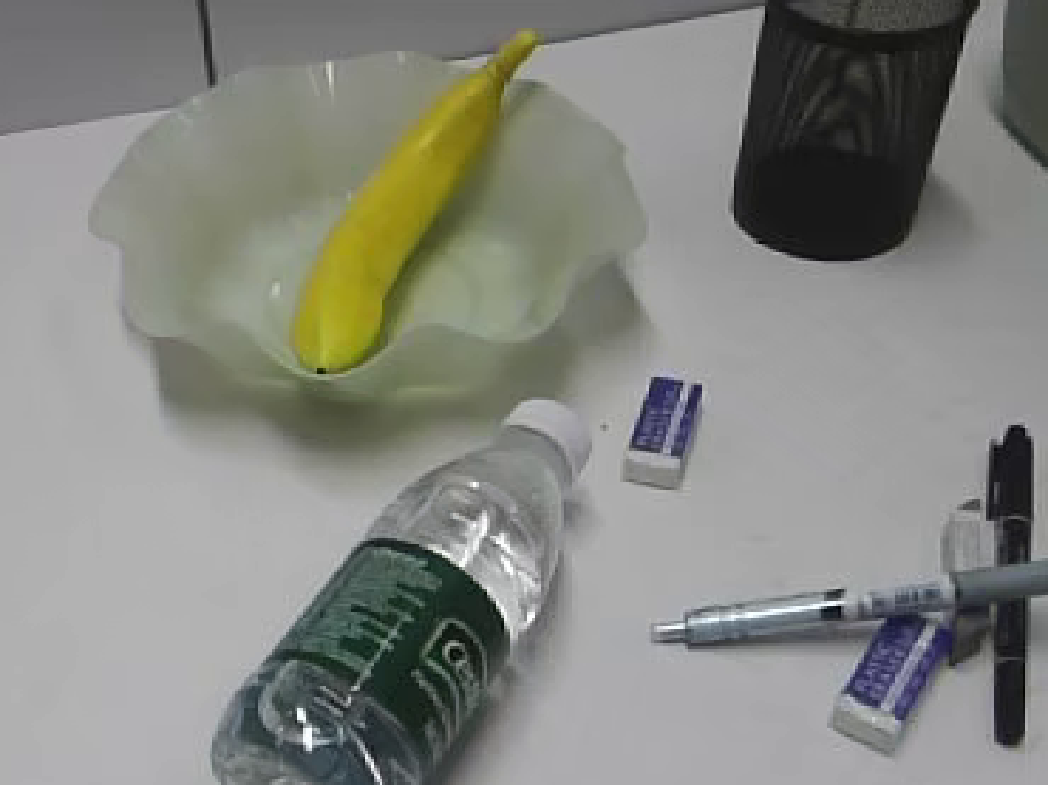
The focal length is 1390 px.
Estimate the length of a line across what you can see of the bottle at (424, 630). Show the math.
Physical size ≈ 5.6 cm
Opposite edges: (332, 577), (498, 673)
Size in the image = √((498 − 332)² + (673 − 577)²) = 192 px
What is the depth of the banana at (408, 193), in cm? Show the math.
Physical size ≈ 3.1 cm
Opposite edges: (375, 174), (439, 210)
Size in the image = √((439 − 375)² + (210 − 174)²) = 73 px
Depth = focal length × physical size / size in the image = 1390 × 3.1 / 73 = 59.0 cm
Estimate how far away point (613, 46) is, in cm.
73.0
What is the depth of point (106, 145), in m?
0.680
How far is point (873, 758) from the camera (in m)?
0.425
